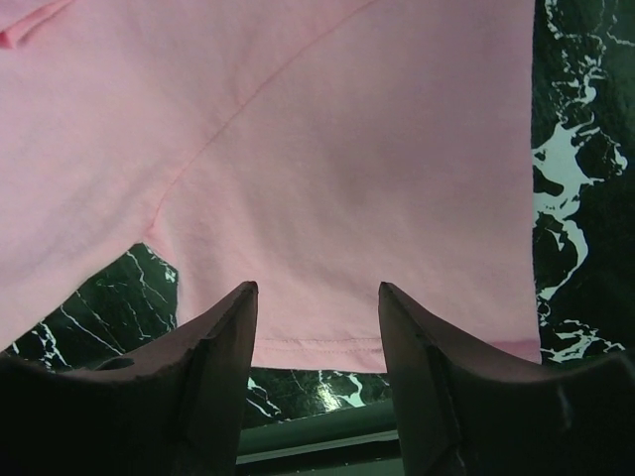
Depth to the point at (529,245), please. (in meters)
Answer: Roughly 0.161 m.
Tell me the distance from the viewpoint to the point at (513,81). (in meters)
Answer: Maybe 0.138 m.
The point at (216,393): how much farther than the point at (586,444), in meters?
Answer: The point at (216,393) is farther by 0.054 m.
How far away from the viewer does the point at (370,228) sit, in meters?
Answer: About 0.176 m from the camera.
What's the distance between the point at (216,393) and the point at (586,444), in meters?
Answer: That's roughly 0.077 m.
Work out how far the point at (193,252) is from the camera's viewpoint. (in meters)
Answer: Depth: 0.204 m.
